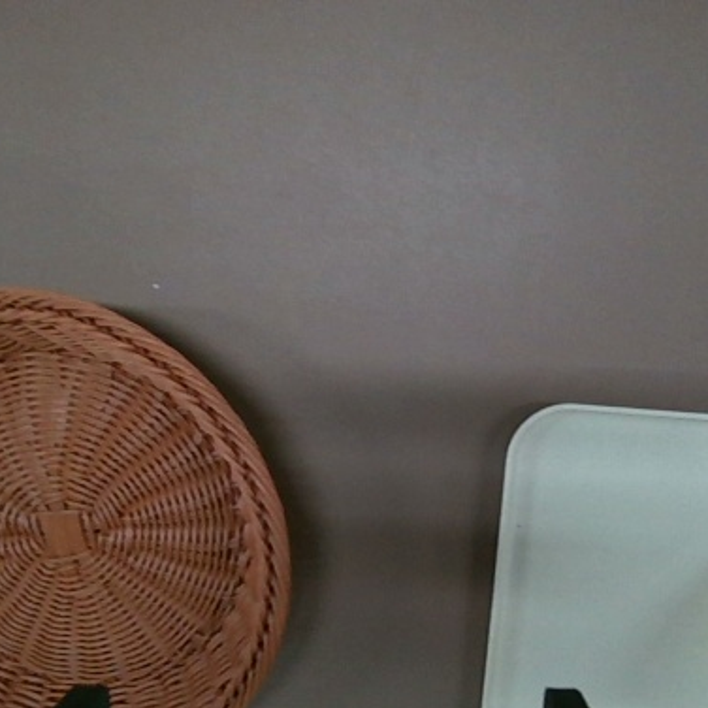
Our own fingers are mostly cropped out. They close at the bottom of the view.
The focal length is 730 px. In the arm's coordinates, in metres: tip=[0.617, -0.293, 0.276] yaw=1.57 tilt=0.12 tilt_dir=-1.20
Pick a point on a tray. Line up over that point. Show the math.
Tray: pixel (635, 509)
Where the gripper would land: (413, 454)
Gap right in the picture ≈ 0.128 m
Gap up in the picture ≈ -0.031 m
Picture right, in the arm's axes = (cos(yaw), sin(yaw)) = (cos(1.57), sin(1.57)) = (0.001, 1.000)
Picture up, in the arm's axes = (-sin(yaw), cos(yaw)) = (-1.000, 0.001)
Move = gap right · picture right + gap up · picture up = 0.128 · (0.001, 1.000) + (-0.031) · (-1.000, 0.001) = (0.031, 0.128) m
New position = tip + move = (0.617, -0.293) + (0.031, 0.128) = (0.648, -0.165) m
Distance to move = √(0.031² + 0.128²) = 0.132 m
Lined up before the move (within 0.02 m)? 0.132 ≥ 0.02, so no
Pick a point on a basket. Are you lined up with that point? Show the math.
Basket: pixel (40, 509)
Where the gripper would land: (413, 454)
Gap right in the picture ≈ -0.227 m
Gap up in the picture ≈ -0.032 m
Picture right, in the arm's axes = (cos(yaw), sin(yaw)) = (cos(1.57), sin(1.57)) = (0.001, 1.000)
Picture up, in the arm's axes = (-sin(yaw), cos(yaw)) = (-1.000, 0.001)
Move = gap right · picture right + gap up · picture up = -0.227 · (0.001, 1.000) + (-0.032) · (-1.000, 0.001) = (0.032, -0.227) m
New position = tip + move = (0.617, -0.293) + (0.032, -0.227) = (0.649, -0.520) m
Distance to move = √(0.032² + (-0.227)²) = 0.229 m
Lined up (within 0.02 m)? 0.229 ≥ 0.02, so no
